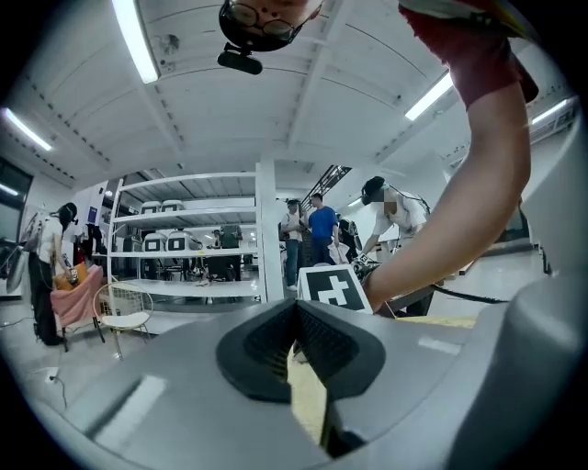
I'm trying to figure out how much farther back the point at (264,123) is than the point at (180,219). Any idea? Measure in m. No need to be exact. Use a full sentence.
The extra depth of the point at (264,123) over the point at (180,219) is 0.4 m.

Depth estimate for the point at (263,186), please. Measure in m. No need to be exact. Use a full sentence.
From the viewpoint of this photo, the point at (263,186) is 2.0 m away.

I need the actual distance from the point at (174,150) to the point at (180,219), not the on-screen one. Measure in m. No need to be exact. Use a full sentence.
The point at (180,219) lies at a distance from the point at (174,150) of about 1.4 m.

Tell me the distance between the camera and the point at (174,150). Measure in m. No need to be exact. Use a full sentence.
The camera depth at the point at (174,150) is 1.7 m.

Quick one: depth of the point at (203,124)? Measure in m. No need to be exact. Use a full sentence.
Seen from the camera, the point at (203,124) lies at a depth of 1.6 m.

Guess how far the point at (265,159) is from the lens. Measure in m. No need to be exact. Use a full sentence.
The camera depth at the point at (265,159) is 2.1 m.

